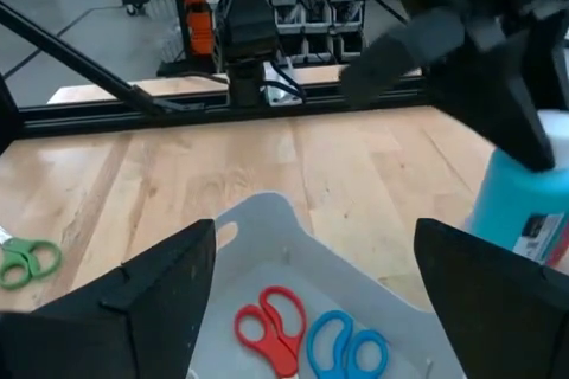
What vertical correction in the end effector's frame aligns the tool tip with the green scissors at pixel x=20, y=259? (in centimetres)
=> 16.1 cm down.
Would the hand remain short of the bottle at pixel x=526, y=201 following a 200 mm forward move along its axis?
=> No.
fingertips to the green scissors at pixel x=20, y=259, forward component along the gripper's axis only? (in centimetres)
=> 22.3 cm.
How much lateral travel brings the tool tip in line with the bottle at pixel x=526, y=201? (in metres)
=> 0.119 m to the right.
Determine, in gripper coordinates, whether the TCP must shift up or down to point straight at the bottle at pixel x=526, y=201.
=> Down.
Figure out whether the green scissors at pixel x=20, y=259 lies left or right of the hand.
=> Left.
